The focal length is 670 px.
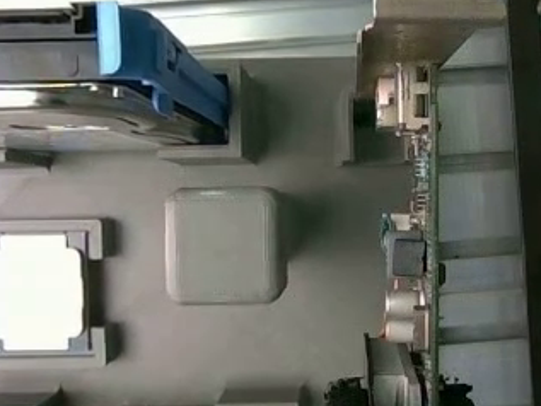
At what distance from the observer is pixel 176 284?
170 mm

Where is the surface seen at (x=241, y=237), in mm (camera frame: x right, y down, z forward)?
(-7, 9, 167)

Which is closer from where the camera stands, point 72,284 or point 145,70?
point 145,70

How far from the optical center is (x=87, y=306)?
30.4 centimetres

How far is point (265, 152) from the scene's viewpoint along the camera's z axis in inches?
12.15

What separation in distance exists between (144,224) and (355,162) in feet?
0.343

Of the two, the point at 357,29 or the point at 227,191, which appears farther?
the point at 357,29

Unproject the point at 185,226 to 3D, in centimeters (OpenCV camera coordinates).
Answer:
(-2.0, 0.6, 16.9)

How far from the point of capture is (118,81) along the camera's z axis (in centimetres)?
16.6

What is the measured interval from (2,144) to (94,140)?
3.8cm

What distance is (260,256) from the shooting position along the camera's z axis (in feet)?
0.547

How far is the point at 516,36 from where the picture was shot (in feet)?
0.918

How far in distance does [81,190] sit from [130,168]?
2.4 centimetres

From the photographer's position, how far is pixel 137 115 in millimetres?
190

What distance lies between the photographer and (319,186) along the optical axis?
306 mm

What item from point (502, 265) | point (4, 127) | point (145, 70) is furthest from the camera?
point (502, 265)

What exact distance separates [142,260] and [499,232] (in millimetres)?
164
